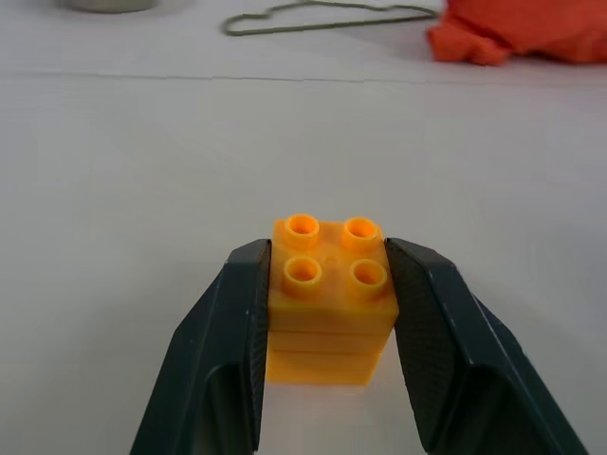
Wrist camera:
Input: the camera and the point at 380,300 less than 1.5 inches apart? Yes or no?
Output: No
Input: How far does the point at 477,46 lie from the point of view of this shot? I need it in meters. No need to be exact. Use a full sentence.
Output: Measured from the camera, the point at 477,46 is 0.34 meters away.
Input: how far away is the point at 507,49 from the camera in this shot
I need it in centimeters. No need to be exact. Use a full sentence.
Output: The point at 507,49 lies at roughly 34 centimeters from the camera.
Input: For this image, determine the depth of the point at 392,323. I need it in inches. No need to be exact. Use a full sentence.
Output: The z-distance from the camera to the point at 392,323 is 4 inches.
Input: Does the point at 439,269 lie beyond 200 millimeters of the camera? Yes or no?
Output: No
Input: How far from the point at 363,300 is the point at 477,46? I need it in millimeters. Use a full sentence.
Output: The distance from the point at 477,46 to the point at 363,300 is 343 millimeters.
